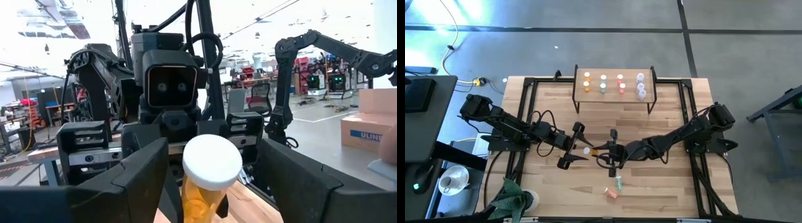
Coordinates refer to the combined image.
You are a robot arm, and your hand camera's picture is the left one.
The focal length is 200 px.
the point at (x=299, y=213) depth estimate (centimetres) = 7.4
the point at (x=34, y=25) camera distance (centimetres) = 430.2
Euclidean the point at (x=34, y=25)–the point at (x=166, y=129) (centimetres) = 574.4
real distance the point at (x=350, y=139) to the point at (x=169, y=57) (centimetres) = 346.5
